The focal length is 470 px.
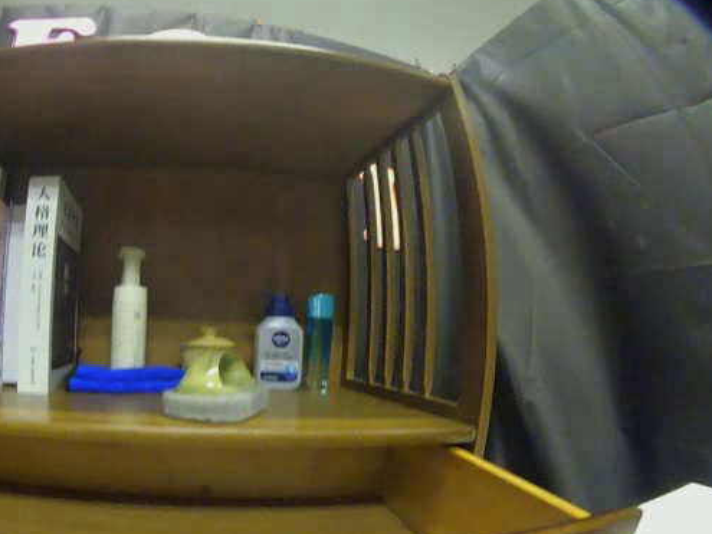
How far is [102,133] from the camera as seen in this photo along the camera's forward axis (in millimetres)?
527

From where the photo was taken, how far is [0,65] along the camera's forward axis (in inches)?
12.96

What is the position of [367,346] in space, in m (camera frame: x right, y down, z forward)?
(0.017, 0.118, 0.628)

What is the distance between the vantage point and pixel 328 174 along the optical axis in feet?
2.412

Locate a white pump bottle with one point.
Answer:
[130,308]

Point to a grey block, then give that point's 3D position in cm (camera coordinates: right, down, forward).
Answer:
(215,408), at (-10.5, 12.3, 33.2)

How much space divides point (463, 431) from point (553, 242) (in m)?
0.926

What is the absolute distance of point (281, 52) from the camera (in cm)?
41.3

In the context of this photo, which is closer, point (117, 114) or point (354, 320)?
point (117, 114)

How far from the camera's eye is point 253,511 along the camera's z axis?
15.23 inches

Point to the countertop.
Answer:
(358, 419)

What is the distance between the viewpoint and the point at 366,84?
0.474 m

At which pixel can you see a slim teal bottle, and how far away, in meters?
[320, 341], 0.612 meters

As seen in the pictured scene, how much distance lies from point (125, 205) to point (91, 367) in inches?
12.30

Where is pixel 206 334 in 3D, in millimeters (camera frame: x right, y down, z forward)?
(-193, 100, 582)

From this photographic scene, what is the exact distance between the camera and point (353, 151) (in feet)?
2.136

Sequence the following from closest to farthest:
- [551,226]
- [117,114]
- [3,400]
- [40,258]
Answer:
[3,400]
[40,258]
[117,114]
[551,226]

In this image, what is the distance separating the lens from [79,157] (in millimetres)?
586

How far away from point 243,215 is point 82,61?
377 millimetres

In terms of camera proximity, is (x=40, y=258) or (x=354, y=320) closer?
(x=40, y=258)

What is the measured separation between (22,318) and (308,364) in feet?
1.189

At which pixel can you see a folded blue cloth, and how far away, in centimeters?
[124,379], 44.5 centimeters
